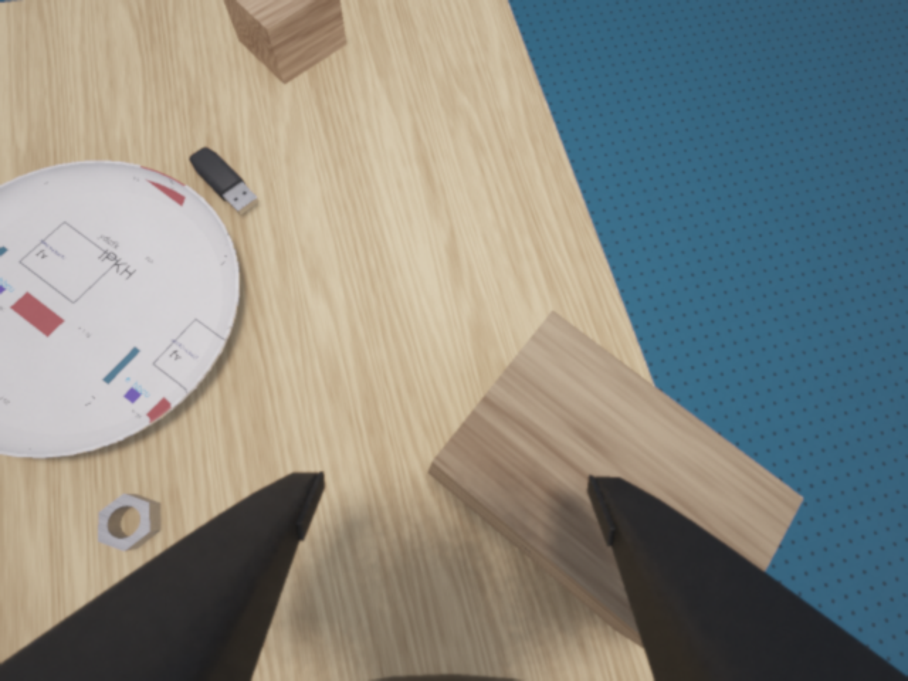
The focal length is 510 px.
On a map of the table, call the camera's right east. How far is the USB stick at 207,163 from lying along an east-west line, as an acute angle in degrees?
45

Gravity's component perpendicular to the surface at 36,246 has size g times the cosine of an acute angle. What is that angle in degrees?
0

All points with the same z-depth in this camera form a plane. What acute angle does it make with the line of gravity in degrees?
72

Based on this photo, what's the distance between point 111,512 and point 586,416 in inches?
7.5

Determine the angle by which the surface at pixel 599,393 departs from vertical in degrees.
90

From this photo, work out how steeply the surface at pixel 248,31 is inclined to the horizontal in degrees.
90

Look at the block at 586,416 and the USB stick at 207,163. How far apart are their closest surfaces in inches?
6.0

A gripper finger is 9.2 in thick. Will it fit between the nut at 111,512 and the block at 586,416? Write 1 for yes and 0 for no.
0

